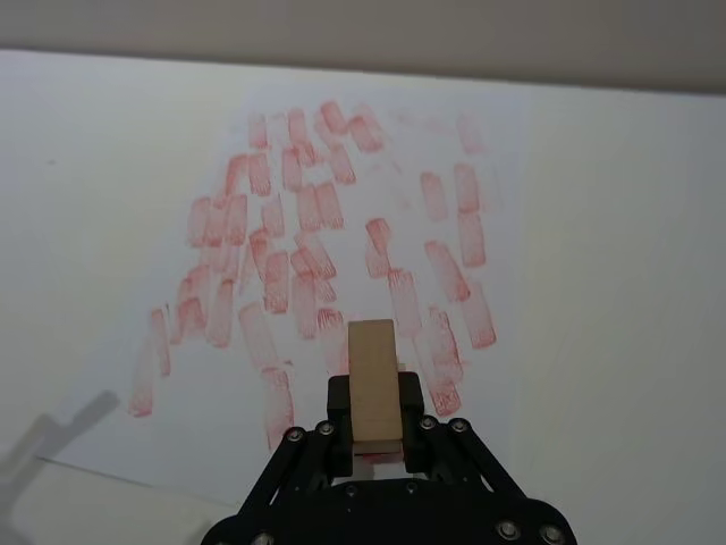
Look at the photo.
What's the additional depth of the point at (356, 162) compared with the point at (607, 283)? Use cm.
Behind the point at (607, 283), at a greater camera distance, sits the point at (356, 162), by 6.7 cm.

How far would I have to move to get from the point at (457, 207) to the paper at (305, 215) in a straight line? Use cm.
The distance of the point at (457, 207) from the paper at (305, 215) is about 9.1 cm.

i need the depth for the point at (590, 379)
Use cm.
The point at (590, 379) is at a depth of 20.1 cm.

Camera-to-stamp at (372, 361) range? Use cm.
The stamp at (372, 361) appears at a camera distance of 16.9 cm.

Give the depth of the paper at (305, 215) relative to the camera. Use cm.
The distance between the lens and the paper at (305, 215) is 27.3 cm.

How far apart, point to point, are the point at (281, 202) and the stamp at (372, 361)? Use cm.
The segment joining the point at (281, 202) and the stamp at (372, 361) has a length of 14.7 cm.

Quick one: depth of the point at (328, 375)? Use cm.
The distance from the camera to the point at (328, 375) comes out to 21.4 cm.

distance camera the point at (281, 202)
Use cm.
The camera sees the point at (281, 202) at a depth of 28.2 cm.

